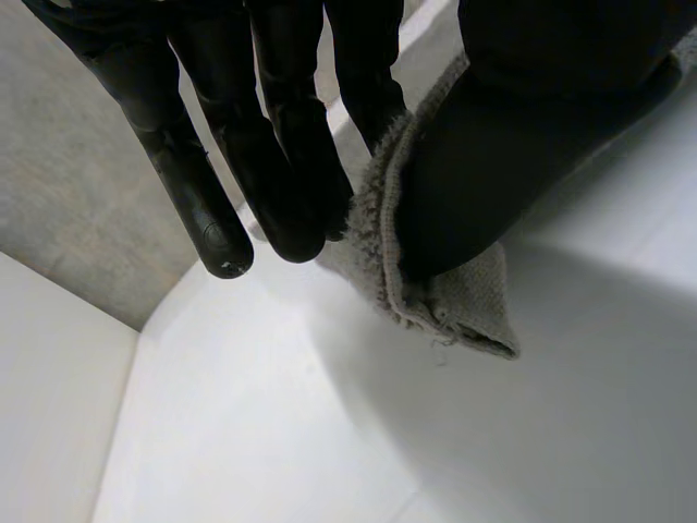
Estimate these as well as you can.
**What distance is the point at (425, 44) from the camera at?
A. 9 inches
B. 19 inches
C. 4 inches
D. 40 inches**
B

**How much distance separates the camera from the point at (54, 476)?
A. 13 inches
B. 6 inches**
A

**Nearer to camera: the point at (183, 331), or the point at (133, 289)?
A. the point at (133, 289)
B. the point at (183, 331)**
B

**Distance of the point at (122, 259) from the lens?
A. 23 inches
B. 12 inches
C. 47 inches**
A

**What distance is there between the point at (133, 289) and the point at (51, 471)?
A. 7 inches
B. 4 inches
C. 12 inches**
C

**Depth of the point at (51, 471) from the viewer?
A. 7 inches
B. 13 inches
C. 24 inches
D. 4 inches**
B

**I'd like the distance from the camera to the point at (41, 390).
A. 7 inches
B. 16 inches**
B

